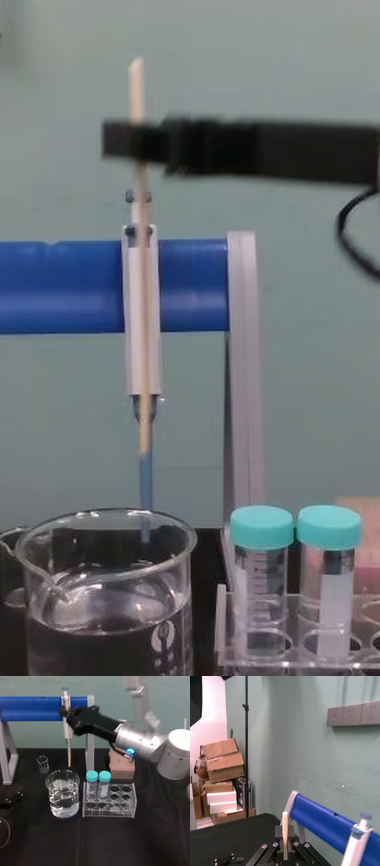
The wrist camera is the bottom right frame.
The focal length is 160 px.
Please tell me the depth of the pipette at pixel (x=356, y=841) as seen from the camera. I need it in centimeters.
Its depth is about 27.2 centimeters.
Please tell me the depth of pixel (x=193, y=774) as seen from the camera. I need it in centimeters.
Its depth is about 229.1 centimeters.
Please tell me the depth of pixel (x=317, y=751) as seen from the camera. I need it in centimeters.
Its depth is about 91.4 centimeters.
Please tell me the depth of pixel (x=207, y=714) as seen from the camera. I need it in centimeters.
Its depth is about 227.6 centimeters.
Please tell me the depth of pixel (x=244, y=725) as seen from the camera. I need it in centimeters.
Its depth is about 184.7 centimeters.
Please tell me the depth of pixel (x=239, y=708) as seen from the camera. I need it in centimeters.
Its depth is about 193.0 centimeters.
